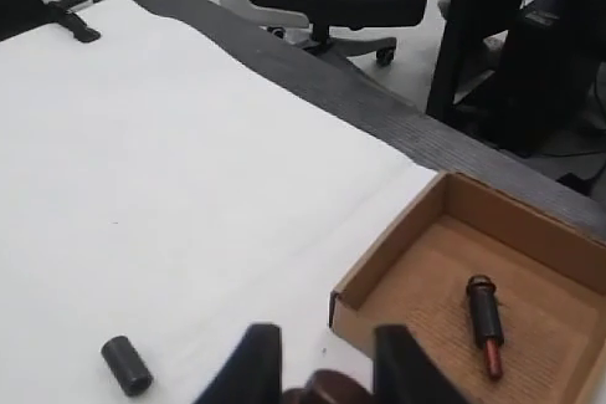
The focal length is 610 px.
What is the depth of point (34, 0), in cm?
104.2
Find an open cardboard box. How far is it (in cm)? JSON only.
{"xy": [376, 256], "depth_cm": 41.2}
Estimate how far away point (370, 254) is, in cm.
40.6
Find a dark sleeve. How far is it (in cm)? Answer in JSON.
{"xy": [484, 322], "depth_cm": 40.4}
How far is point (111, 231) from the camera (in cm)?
45.5
